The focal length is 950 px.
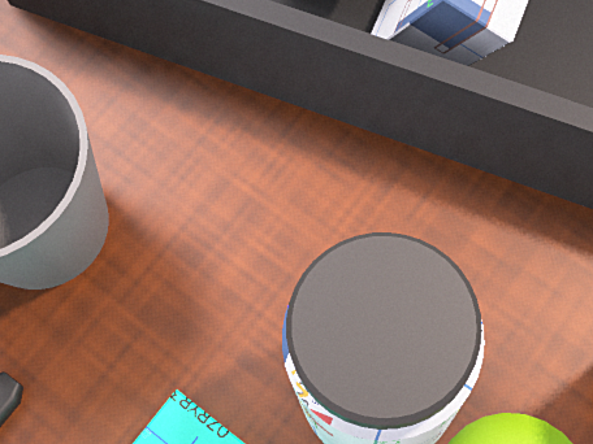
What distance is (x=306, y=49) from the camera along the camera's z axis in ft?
1.349

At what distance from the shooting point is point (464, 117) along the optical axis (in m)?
0.409

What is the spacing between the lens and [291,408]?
423mm

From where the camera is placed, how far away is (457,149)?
443 millimetres

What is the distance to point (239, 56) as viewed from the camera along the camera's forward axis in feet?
1.459

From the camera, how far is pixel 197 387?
429 millimetres

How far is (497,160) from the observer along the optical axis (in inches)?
17.16

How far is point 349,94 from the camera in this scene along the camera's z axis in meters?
0.435
